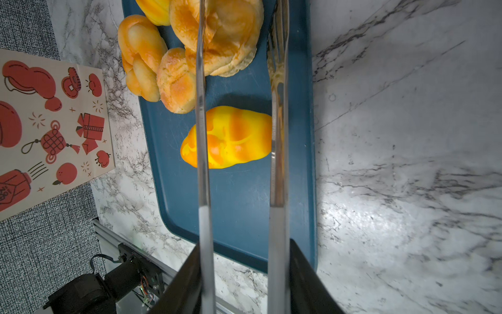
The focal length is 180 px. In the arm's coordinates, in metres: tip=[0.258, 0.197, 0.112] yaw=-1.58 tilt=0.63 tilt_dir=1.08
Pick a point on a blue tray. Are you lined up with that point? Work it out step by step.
Blue tray: pixel (239, 183)
Where the gripper would land if lowered straight down: (245, 252)
Offset right in the image ≈ -0.072 m
Offset up in the image ≈ -0.007 m, ignoring height (the point only appears above the landing spot because of the viewpoint)
Image right, in the arm's axes = (cos(yaw), sin(yaw)) = (cos(-1.58), sin(-1.58)) = (-0.009, -1.000)
Image up, in the arm's axes = (-sin(yaw), cos(yaw)) = (1.000, -0.009)
Move = offset right × image right + offset up × image up = -0.072 × (-0.009, -1.000) + (-0.007) × (1.000, -0.009) = (-0.006, 0.072) m
New position = tip + move = (0.258, 0.197) + (-0.006, 0.072) = (0.252, 0.269) m
Length of the move = √((-0.006)² + 0.072²) = 0.072 m
Lined up (within 0.02 m)? 0.072 ≥ 0.02, so no
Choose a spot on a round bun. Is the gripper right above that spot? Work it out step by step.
Round bun: pixel (175, 76)
Where the gripper would land if lowered straight down: (245, 252)
Offset right in the image ≈ -0.127 m
Offset up in the image ≈ 0.107 m
Image right, in the arm's axes = (cos(yaw), sin(yaw)) = (cos(-1.58), sin(-1.58)) = (-0.009, -1.000)
Image up, in the arm's axes = (-sin(yaw), cos(yaw)) = (1.000, -0.009)
Move = offset right × image right + offset up × image up = -0.127 × (-0.009, -1.000) + 0.107 × (1.000, -0.009) = (0.108, 0.126) m
New position = tip + move = (0.258, 0.197) + (0.108, 0.126) = (0.366, 0.323) m
Length of the move = √(0.108² + 0.126²) = 0.166 m
Lined up (within 0.02 m)? 0.166 ≥ 0.02, so no
